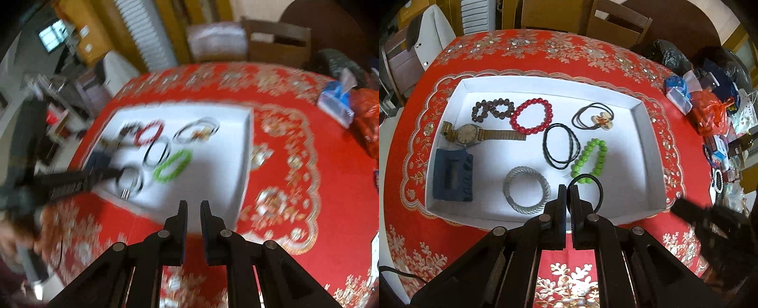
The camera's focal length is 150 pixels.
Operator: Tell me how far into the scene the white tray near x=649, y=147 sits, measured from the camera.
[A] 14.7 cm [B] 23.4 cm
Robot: B
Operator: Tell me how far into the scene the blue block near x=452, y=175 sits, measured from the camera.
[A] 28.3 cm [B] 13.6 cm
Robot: B
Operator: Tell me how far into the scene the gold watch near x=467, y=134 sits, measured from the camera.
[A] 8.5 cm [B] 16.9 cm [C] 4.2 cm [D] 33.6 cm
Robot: B
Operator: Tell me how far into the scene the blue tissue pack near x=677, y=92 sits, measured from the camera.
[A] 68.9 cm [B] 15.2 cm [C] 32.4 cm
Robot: C
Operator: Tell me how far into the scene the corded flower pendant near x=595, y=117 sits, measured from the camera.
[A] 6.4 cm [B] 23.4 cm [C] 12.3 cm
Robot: B
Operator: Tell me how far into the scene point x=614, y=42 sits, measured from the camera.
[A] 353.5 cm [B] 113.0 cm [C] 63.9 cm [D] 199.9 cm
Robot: C
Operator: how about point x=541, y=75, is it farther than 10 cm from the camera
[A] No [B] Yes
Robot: B
